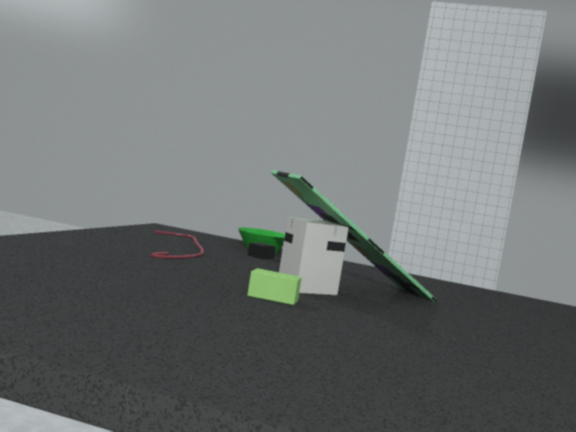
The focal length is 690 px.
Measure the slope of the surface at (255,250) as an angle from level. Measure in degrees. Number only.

90

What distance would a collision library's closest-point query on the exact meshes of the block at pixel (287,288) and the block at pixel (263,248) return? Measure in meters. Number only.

0.250

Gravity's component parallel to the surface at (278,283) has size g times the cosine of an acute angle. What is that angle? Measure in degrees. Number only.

0

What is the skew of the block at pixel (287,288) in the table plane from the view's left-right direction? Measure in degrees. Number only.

11

